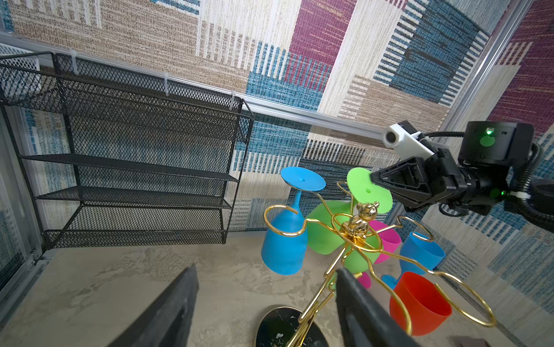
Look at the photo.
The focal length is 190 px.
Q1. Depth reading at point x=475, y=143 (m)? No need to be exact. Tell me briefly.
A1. Depth: 0.30 metres.

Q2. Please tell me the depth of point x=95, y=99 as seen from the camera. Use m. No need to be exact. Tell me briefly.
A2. 0.36 metres or so.

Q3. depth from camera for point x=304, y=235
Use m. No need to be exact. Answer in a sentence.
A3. The camera is 0.34 metres from point x=304, y=235.

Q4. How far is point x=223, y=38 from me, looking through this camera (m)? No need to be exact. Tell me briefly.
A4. Looks like 0.41 metres.

